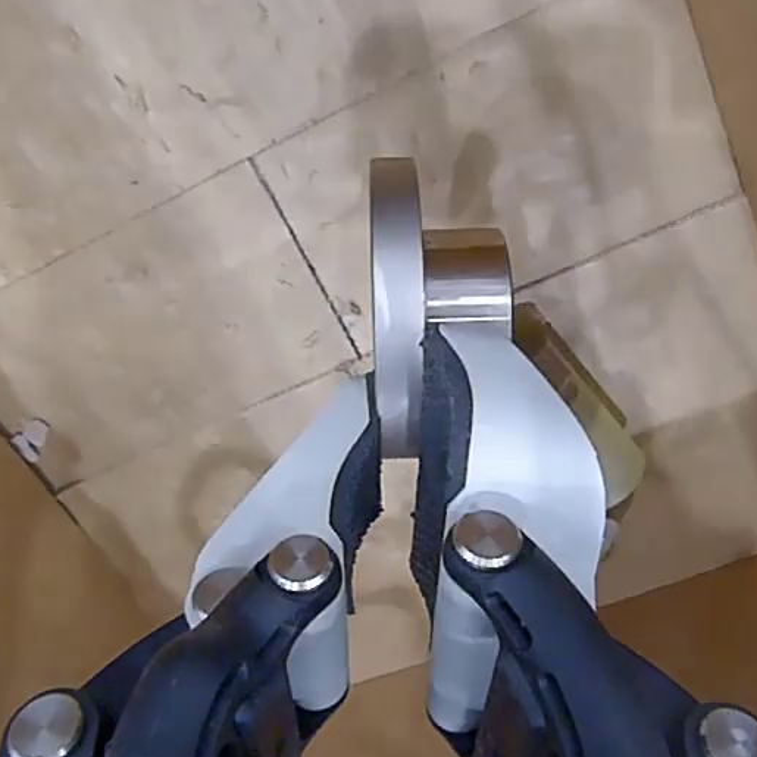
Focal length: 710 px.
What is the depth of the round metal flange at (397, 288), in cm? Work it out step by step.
Real span ≈ 4.9 cm
Edge pixels: (396, 159), (400, 457)
Apparent span = √((400 − 396)² + (457 − 159)²) = 298 px
Distance from the camera = focal length × real span ÷ apparent span = 710 × 4.9 ÷ 298 = 11.7 cm
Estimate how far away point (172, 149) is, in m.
0.175
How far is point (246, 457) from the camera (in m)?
0.211
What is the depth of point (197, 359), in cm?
19.9
